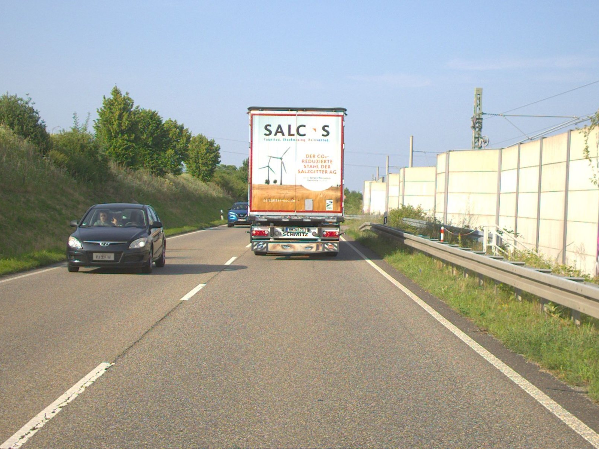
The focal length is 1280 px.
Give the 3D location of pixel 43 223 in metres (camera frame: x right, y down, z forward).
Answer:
(-8.81, -0.02, 44.31)

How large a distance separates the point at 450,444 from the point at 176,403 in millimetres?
2289

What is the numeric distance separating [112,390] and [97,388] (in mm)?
120

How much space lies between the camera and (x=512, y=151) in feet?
191

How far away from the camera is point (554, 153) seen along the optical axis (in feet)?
157

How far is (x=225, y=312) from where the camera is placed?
1735 cm

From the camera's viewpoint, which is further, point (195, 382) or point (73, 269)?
point (73, 269)

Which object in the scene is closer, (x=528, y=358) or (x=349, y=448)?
(x=349, y=448)

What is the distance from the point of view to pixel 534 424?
29.3 ft

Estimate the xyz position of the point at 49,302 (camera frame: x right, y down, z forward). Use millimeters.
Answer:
(-3581, 1113, 18384)

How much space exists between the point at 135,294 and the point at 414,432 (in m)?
12.2

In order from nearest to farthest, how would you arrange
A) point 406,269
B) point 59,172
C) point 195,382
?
point 195,382, point 406,269, point 59,172

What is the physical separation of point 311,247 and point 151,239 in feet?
21.4

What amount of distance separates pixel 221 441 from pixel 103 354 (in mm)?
4664

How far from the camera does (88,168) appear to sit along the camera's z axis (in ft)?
223

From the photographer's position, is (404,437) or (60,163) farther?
(60,163)

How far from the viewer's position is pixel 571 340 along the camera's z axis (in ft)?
42.7

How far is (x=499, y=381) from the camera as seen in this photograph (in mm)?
10959

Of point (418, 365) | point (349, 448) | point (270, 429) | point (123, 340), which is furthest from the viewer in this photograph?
point (123, 340)

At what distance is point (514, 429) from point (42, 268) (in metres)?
19.4

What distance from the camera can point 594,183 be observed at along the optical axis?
41.0m

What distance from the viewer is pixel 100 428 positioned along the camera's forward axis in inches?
334

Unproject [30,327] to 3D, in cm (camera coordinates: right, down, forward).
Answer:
(-311, 119, 1487)
